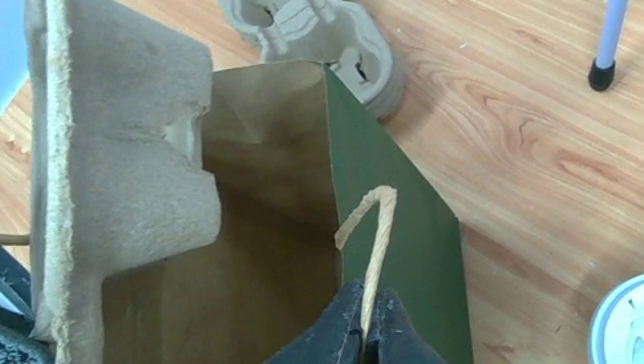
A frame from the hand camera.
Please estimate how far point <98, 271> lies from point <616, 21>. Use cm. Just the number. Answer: 38.8
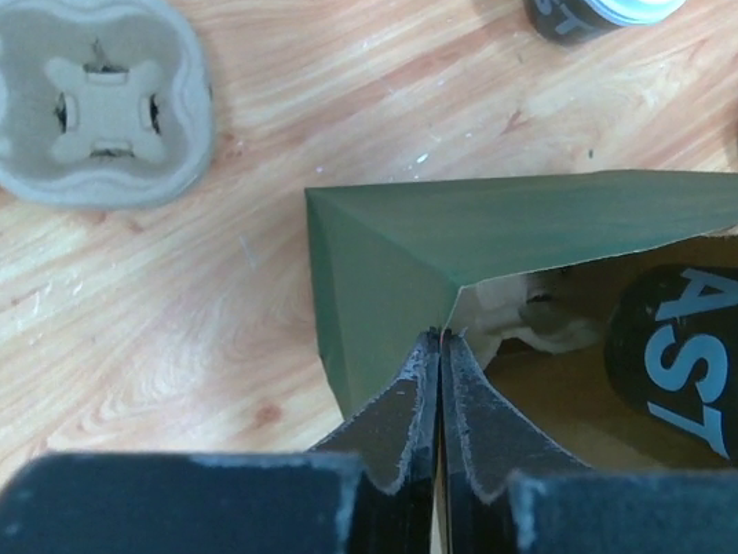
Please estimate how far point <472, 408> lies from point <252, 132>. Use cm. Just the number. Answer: 32.8
